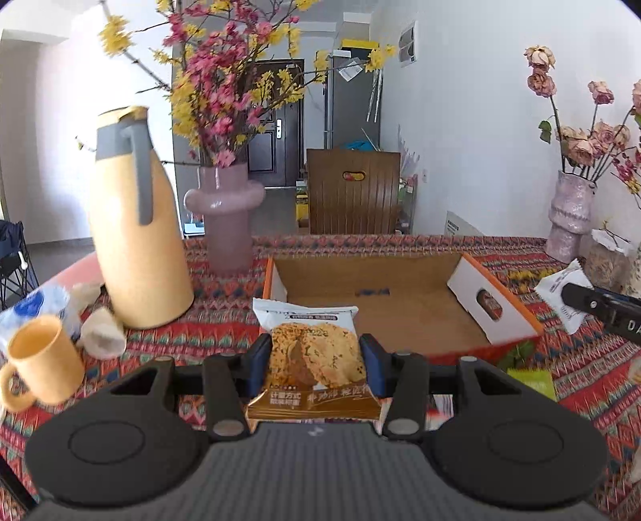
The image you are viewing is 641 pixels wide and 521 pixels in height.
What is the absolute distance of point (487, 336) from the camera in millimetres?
372

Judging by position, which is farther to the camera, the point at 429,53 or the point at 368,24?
the point at 368,24

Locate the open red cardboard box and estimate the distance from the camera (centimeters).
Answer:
[400,300], 46.7 centimeters

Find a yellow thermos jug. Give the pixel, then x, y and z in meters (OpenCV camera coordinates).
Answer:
[136, 224], at (-0.227, -0.054, 0.326)

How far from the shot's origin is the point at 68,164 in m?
2.228

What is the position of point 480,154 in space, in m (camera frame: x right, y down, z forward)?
(0.784, -0.540, 1.212)

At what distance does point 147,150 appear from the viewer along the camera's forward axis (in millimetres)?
278

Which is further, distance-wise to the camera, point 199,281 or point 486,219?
point 486,219

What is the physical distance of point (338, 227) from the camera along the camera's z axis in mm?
1272

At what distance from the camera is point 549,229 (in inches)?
31.72

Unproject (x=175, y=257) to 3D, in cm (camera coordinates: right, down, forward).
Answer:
(-20.2, -1.3, 39.4)

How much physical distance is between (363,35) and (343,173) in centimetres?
298.5

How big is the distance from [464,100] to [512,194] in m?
0.621

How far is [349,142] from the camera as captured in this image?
2.907 meters

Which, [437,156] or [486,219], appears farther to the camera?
[437,156]

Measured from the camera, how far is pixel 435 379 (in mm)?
90

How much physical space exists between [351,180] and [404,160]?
126.7cm

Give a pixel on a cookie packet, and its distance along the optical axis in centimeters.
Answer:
[314,357], 12.2 centimeters

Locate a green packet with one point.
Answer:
(533, 380)

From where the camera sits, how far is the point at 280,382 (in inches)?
4.64

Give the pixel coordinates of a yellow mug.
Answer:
(40,364)

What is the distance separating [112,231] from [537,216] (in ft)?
3.980
